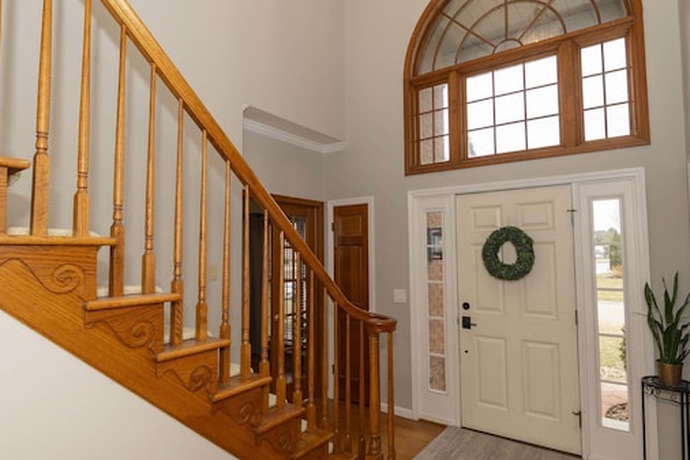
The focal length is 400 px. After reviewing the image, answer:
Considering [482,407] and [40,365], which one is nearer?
[40,365]

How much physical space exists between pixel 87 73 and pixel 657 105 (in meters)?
3.32

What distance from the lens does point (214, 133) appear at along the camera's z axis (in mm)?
1601

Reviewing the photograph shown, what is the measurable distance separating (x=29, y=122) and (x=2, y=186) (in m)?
1.39

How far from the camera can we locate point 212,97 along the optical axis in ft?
9.73

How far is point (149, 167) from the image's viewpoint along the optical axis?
1426 millimetres

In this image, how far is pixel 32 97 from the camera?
7.15 feet

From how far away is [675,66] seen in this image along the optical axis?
8.84ft

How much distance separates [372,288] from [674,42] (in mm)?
3013

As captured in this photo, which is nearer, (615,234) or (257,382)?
(257,382)

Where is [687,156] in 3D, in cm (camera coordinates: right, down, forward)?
(220, -47, 249)

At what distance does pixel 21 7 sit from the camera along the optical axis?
2.16 m

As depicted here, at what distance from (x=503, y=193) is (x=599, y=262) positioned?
0.90m

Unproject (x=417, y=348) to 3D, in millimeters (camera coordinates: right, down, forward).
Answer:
(688, 1111, 3684)

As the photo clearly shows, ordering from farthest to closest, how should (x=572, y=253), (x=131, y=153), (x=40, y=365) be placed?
(x=572, y=253), (x=131, y=153), (x=40, y=365)

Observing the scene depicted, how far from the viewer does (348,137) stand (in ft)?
13.9

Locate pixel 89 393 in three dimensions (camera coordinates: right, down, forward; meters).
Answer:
(-0.77, 0.49, 1.22)

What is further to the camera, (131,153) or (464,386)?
(464,386)

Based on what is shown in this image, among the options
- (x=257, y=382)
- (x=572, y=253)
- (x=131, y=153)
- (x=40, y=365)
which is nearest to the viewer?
(x=40, y=365)

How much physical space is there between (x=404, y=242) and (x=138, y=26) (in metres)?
2.85

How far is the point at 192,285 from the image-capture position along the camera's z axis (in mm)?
2720

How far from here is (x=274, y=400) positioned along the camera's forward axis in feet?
6.76

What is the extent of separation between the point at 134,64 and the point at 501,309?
10.4 feet
